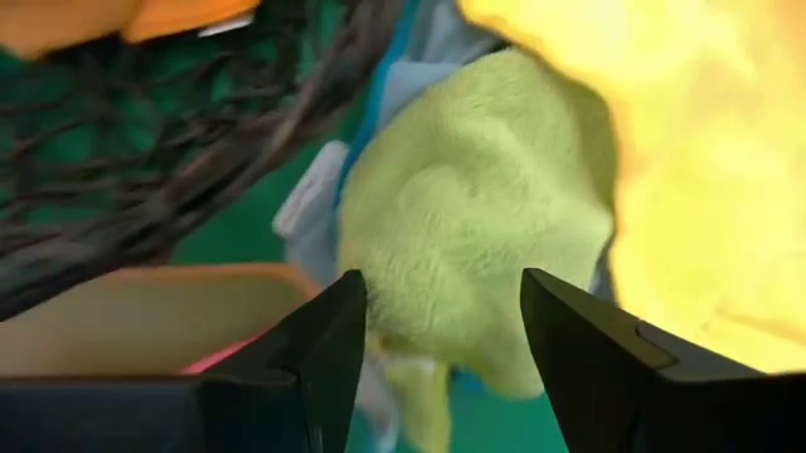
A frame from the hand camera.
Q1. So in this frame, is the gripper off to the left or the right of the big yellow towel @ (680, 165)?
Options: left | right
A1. left

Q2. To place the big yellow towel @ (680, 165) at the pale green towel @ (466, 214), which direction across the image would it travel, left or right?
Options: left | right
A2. left

